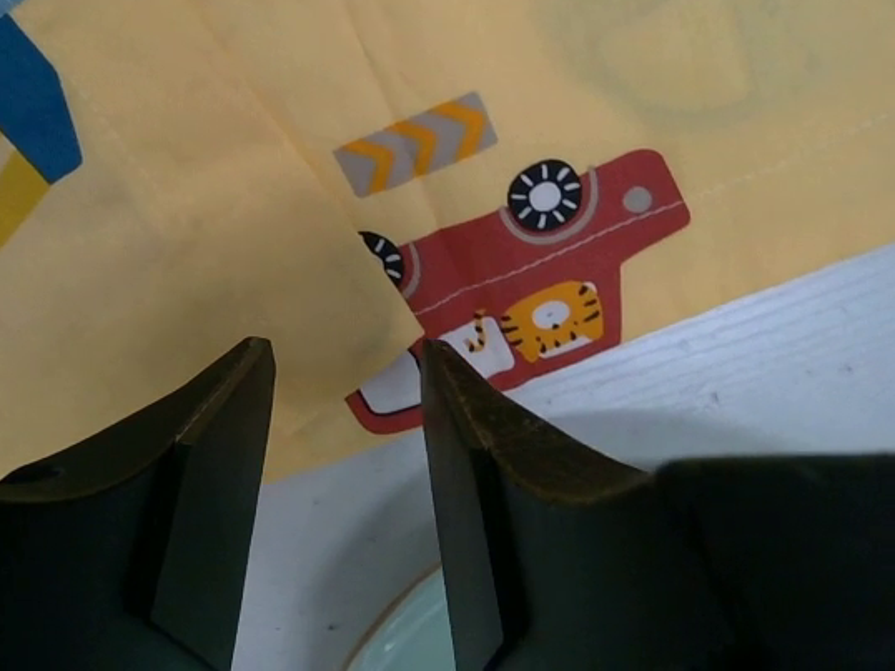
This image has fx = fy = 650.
> Are my finger tips less than 6 cm off from the plate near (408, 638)? True or false?
False.
